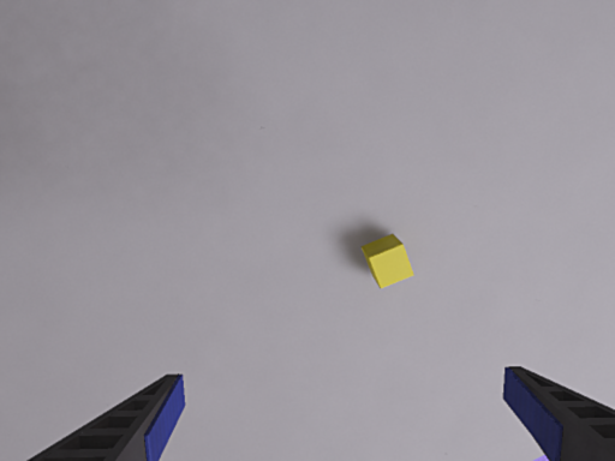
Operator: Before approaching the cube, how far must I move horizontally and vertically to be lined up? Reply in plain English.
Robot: Shift 3.5 centimetres right and 1.3 centimetres up.
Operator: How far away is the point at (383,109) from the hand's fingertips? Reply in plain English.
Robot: Distance is 16.7 centimetres.
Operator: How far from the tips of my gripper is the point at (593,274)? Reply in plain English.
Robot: Distance is 24.0 centimetres.
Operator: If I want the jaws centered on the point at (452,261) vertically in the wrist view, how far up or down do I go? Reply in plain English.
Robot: That's 0.6 centimetres up, gripper frame.
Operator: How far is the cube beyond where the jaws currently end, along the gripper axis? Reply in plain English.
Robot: Estimated 11.6 centimetres.
